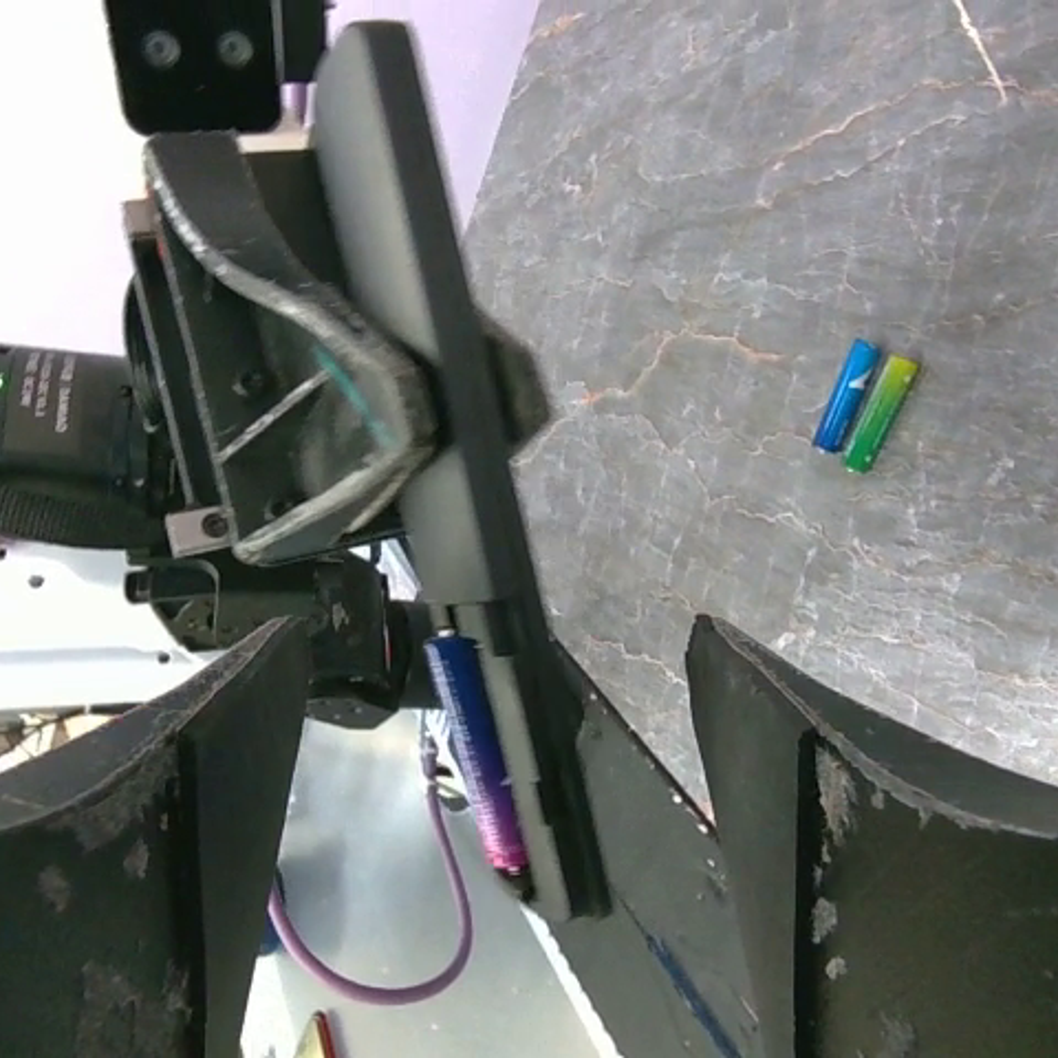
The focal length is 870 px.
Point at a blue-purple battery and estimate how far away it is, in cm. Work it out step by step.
Location: (474, 739)
Edges: (445, 628), (506, 878)
Apparent size = sqrt((506 - 445)**2 + (878 - 628)**2) = 257 px
True size ~ 4.6 cm
Distance = focal length * true size / apparent size = 870 * 4.6 / 257 = 15.6 cm
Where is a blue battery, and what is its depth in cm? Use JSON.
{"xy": [845, 397], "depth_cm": 32.1}
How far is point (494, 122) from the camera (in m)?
0.628
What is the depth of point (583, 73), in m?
0.529
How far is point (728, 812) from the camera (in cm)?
12.1
